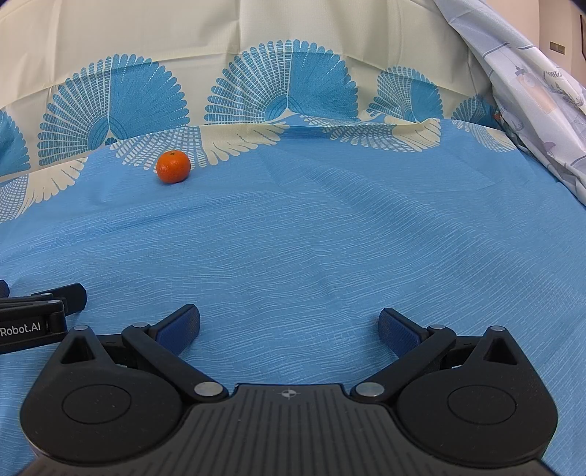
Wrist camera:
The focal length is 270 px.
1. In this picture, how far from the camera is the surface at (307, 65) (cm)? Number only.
37.9
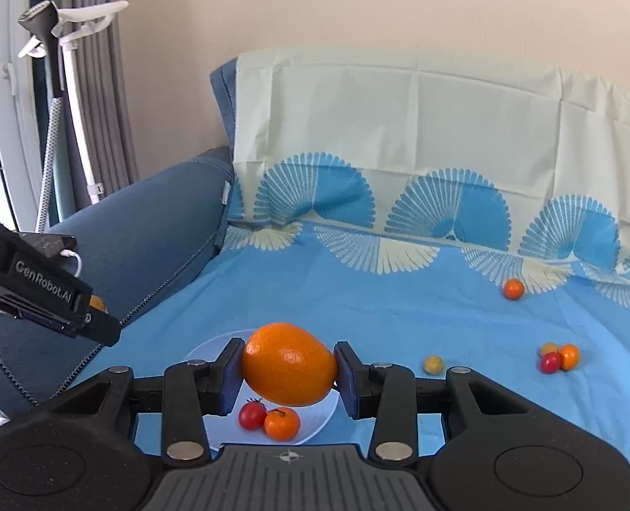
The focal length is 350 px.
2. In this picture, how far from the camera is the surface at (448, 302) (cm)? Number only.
54.9
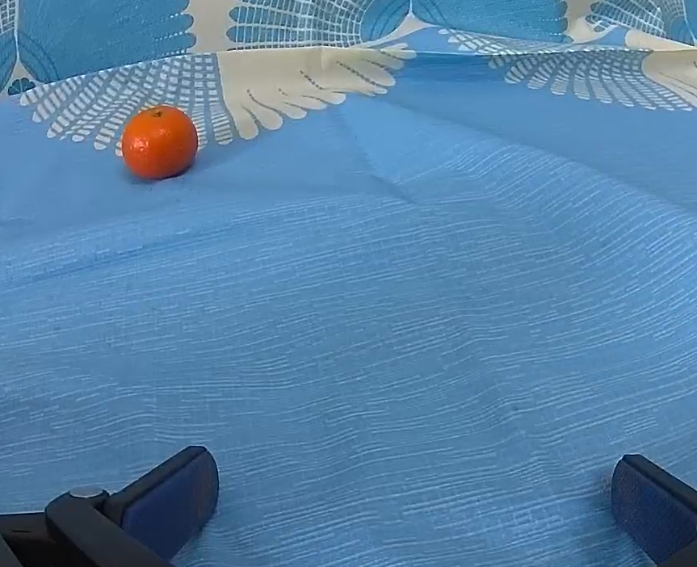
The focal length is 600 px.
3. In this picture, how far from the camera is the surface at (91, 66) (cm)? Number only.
38.5
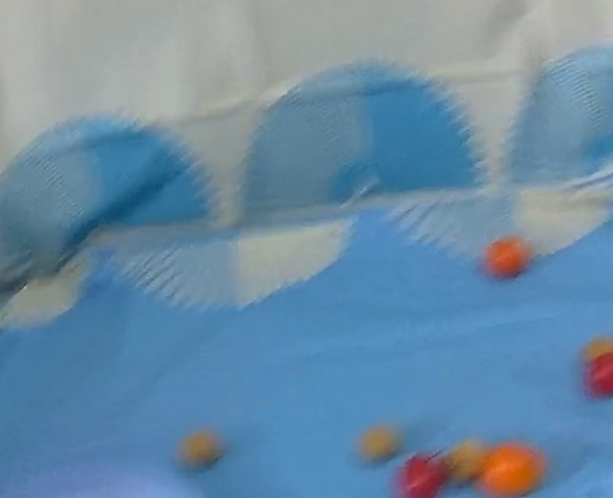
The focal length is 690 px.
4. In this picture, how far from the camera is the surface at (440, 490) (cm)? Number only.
42.8
